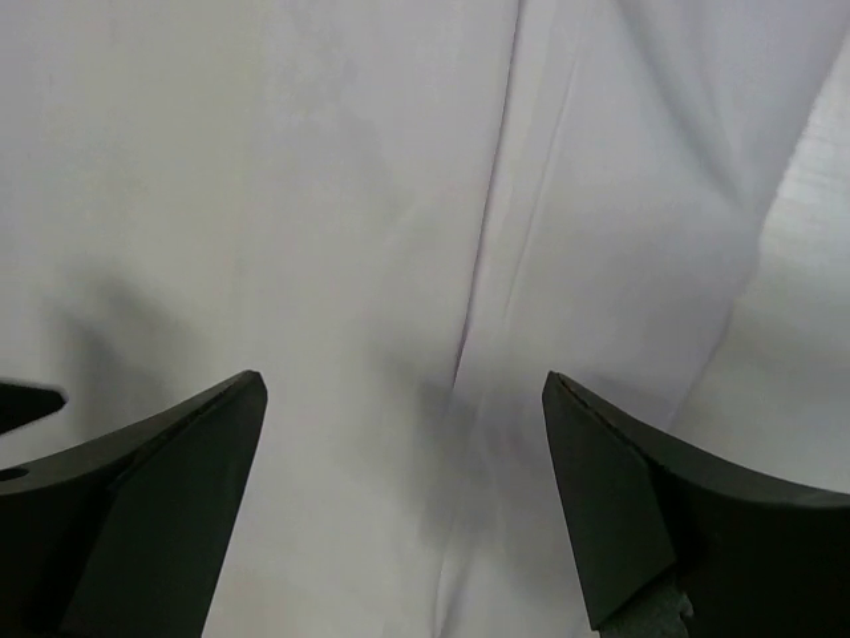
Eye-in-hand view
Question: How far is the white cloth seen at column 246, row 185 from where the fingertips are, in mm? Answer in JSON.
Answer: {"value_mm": 162}

